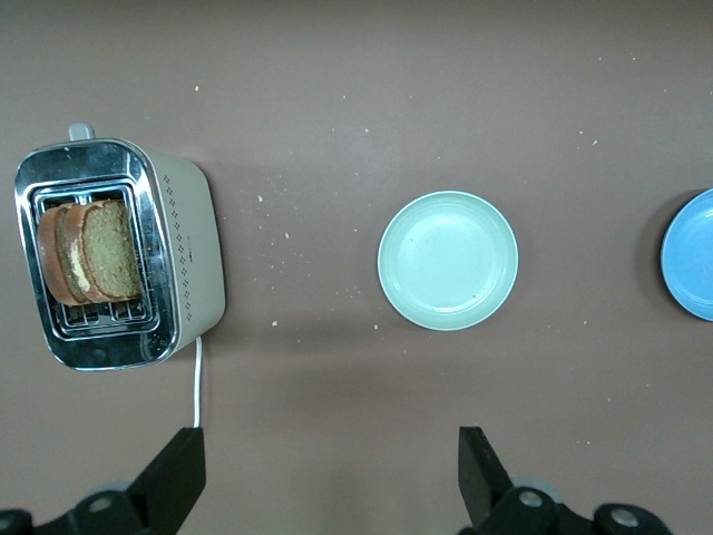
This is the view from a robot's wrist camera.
I want to know how far the point at <406, 451> is from the camera. Roughly is fine. Say it as you would aloud. twenty-six inches
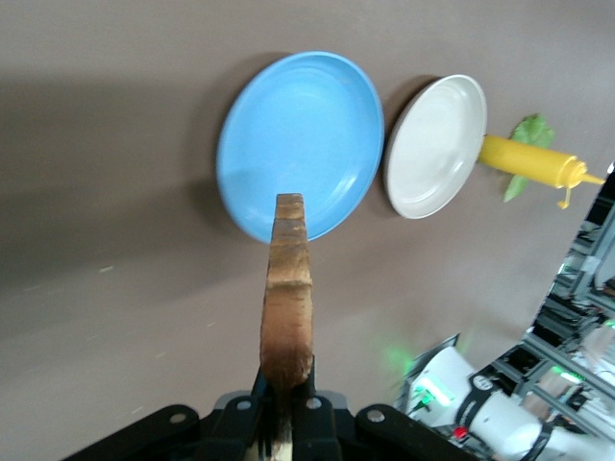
I want to know how far the point at <9, 305> is from the camera. Roughly is fine. Say it as you would aloud. twelve inches
